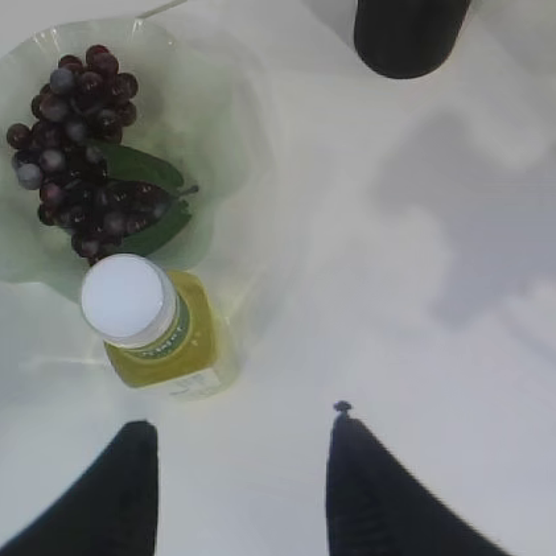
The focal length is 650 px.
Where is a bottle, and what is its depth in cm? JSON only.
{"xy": [164, 336], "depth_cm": 30.2}
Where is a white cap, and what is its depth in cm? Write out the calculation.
Position in the image: (128, 297)
Edges: (93, 265), (162, 334)
Size in the image = √((162 - 93)² + (334 - 265)²) = 98 px
Actual size ≈ 4.3 cm
Distance from the camera = focal length × actual size / size in the image = 650 × 4.3 / 98 = 28.5 cm
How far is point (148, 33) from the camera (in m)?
0.49
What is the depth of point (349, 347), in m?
0.47
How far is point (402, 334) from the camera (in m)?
0.47
